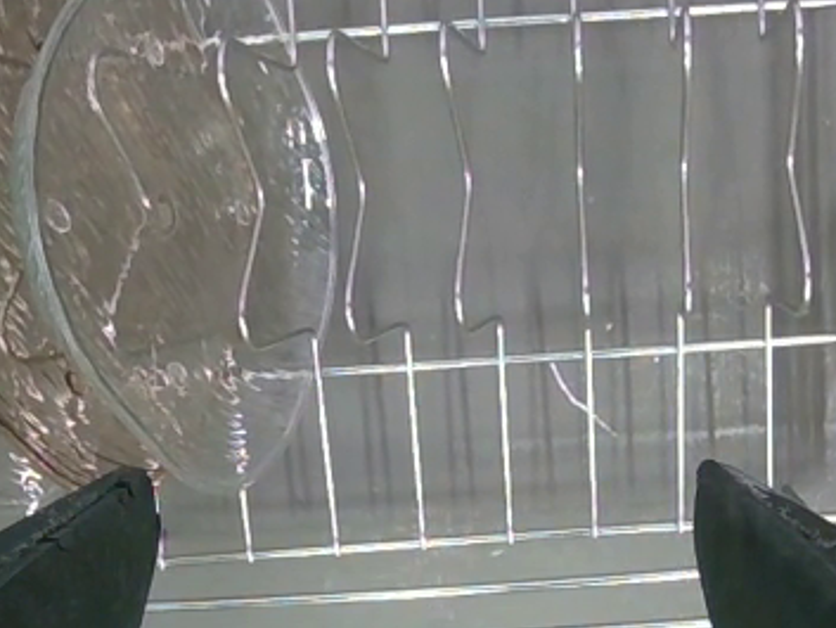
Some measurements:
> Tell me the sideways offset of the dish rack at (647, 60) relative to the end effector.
right 78 millimetres
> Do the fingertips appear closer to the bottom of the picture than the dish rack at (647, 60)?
yes
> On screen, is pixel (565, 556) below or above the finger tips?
below
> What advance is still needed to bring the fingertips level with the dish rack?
207 millimetres
